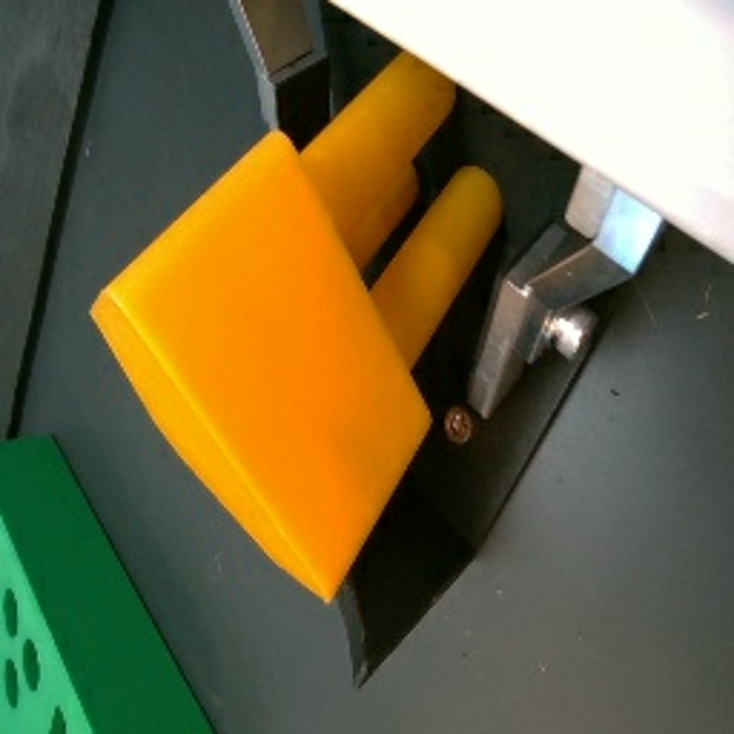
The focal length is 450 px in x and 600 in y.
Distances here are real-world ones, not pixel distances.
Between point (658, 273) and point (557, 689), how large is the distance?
4.05 inches

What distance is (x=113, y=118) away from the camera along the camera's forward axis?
0.949ft

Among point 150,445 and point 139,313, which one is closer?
point 139,313

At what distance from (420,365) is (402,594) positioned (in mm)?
65

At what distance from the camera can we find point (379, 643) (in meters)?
0.103

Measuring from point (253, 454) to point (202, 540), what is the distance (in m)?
0.183

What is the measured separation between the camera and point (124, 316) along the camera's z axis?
0.241 ft

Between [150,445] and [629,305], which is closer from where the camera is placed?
[629,305]

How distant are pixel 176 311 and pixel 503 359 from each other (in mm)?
86

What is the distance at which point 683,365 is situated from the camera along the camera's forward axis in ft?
0.414

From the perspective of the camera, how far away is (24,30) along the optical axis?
0.281 metres

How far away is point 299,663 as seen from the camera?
0.206 m

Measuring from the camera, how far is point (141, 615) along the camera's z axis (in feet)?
0.879

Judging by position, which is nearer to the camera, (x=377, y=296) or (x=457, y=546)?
(x=377, y=296)

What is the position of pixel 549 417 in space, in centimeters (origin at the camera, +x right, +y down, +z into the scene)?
(6.0, 1.1, 14.0)

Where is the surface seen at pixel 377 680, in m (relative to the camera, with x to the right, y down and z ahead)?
(0.008, 0.096, 0.184)

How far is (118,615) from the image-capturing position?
26.1 cm

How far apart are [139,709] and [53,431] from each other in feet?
0.624

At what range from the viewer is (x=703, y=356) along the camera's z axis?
4.86 inches

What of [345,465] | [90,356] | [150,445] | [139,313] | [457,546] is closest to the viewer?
[139,313]

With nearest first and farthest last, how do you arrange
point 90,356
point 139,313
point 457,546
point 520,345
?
point 139,313, point 520,345, point 457,546, point 90,356

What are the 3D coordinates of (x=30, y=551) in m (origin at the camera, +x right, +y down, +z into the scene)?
(-0.195, 0.081, 0.264)

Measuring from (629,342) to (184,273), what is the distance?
125 millimetres
